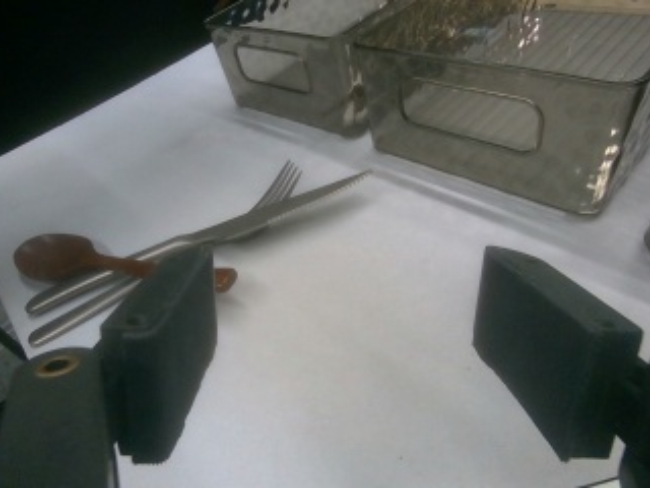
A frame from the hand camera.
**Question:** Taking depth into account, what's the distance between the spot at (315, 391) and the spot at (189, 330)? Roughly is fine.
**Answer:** 13 centimeters

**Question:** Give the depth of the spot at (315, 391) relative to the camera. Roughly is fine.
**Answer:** 20 centimeters

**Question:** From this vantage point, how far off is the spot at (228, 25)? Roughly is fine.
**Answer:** 34 centimeters

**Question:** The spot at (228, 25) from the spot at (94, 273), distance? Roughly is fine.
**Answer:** 21 centimeters

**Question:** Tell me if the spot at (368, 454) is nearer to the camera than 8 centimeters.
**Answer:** No

